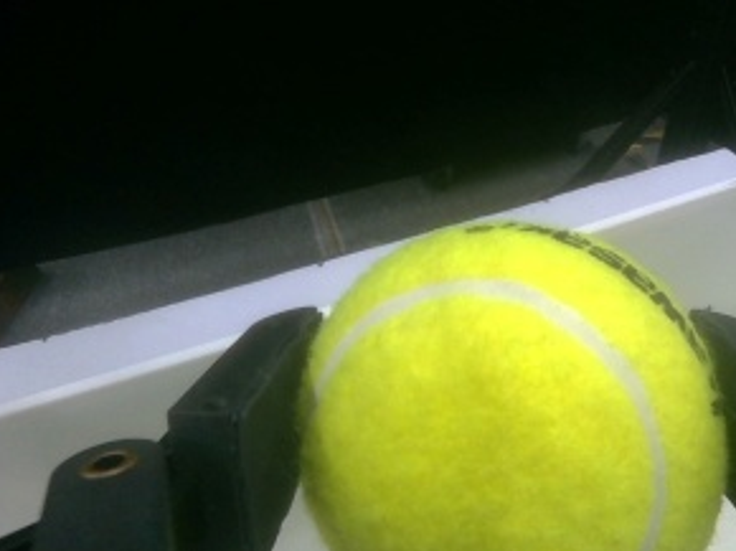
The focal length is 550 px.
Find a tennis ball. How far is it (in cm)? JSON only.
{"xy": [513, 425], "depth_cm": 6.5}
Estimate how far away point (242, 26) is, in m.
0.86
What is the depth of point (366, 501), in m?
0.07
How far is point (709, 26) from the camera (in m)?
1.15
